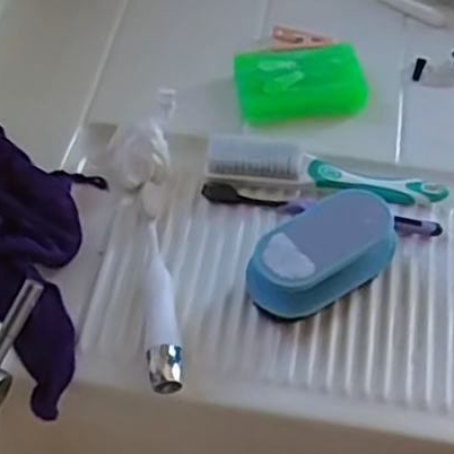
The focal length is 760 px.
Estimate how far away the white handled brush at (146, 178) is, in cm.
56.2
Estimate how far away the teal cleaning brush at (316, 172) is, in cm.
59.7
